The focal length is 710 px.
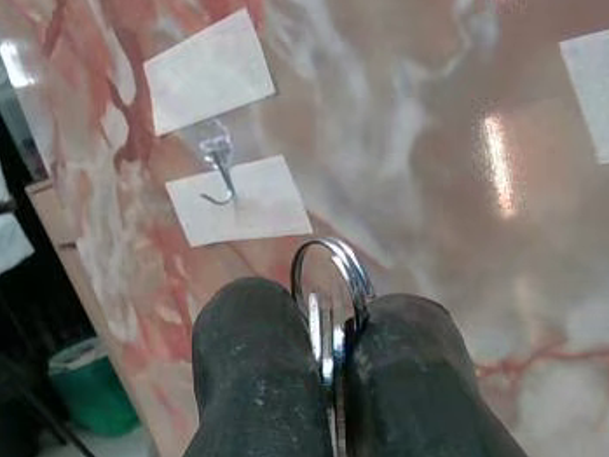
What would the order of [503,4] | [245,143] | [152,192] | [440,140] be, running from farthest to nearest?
[152,192]
[245,143]
[440,140]
[503,4]

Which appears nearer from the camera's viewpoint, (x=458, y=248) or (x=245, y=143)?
(x=458, y=248)

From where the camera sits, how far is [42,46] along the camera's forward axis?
1.343 feet

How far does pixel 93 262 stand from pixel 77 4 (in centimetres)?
17.0

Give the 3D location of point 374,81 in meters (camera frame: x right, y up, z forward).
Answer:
(0.024, 0.049, 0.244)

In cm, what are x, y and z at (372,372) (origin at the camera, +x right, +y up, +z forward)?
(0.8, -1.6, 7.8)

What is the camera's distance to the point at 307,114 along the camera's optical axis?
272 millimetres

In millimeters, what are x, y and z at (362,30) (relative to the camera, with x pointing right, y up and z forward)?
(19, 65, 241)

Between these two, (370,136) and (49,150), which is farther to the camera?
(49,150)

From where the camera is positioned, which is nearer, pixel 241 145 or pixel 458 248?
pixel 458 248

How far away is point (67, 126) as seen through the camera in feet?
1.385

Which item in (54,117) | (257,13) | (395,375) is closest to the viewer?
(395,375)

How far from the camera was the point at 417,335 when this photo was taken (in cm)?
8.5

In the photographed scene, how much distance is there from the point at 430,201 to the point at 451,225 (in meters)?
0.011

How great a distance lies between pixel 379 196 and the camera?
25.9 centimetres

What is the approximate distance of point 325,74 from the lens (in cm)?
25.9

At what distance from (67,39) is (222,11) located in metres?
0.138

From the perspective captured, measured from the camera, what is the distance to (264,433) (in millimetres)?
64

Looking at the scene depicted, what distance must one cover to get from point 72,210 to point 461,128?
1.011 ft

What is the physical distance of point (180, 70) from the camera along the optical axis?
1.053ft

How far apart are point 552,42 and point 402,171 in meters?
0.069

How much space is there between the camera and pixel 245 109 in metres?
0.298

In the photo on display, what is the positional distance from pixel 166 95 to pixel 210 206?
56 mm
